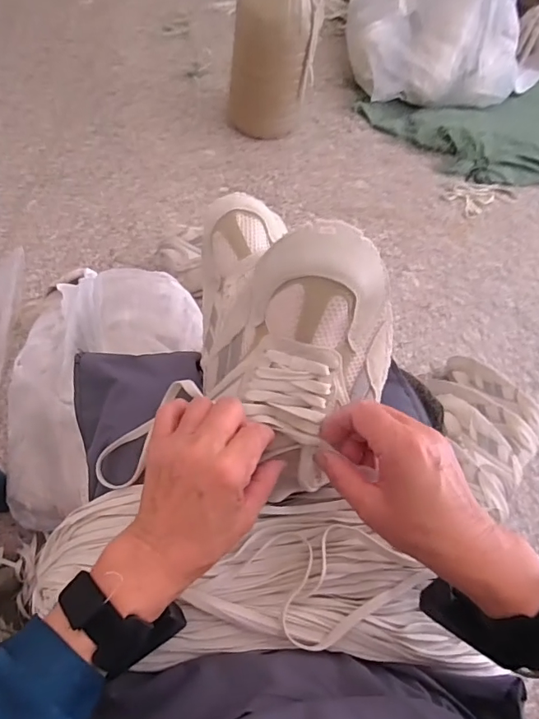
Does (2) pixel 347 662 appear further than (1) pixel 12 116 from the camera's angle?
No

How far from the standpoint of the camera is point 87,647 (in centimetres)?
24.6

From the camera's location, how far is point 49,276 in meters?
1.06

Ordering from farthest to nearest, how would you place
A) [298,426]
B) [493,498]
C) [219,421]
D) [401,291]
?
[401,291]
[493,498]
[298,426]
[219,421]

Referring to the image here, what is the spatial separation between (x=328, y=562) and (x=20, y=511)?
588mm

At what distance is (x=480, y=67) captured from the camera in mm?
1476

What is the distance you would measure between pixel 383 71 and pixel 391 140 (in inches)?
6.40

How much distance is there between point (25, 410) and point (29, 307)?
34.1 cm

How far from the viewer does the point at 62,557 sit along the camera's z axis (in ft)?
1.27

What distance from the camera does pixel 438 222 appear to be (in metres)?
1.31

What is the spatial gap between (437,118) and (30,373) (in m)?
1.28

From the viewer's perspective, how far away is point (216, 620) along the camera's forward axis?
0.33 meters

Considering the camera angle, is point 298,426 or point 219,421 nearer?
point 219,421

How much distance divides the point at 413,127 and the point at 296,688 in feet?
4.84

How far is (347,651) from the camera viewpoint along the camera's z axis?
1.113ft

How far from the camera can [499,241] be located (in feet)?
4.30

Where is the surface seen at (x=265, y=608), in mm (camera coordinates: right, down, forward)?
(-4, 191, 341)

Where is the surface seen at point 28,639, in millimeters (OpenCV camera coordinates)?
(-144, 168, 247)

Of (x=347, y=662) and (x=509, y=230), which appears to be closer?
(x=347, y=662)

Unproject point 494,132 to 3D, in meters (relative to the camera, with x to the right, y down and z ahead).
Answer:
(0.584, -0.582, 1.499)

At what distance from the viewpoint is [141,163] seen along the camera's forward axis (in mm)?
1268

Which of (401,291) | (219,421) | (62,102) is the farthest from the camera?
(62,102)

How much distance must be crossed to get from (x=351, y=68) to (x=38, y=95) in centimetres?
85.0
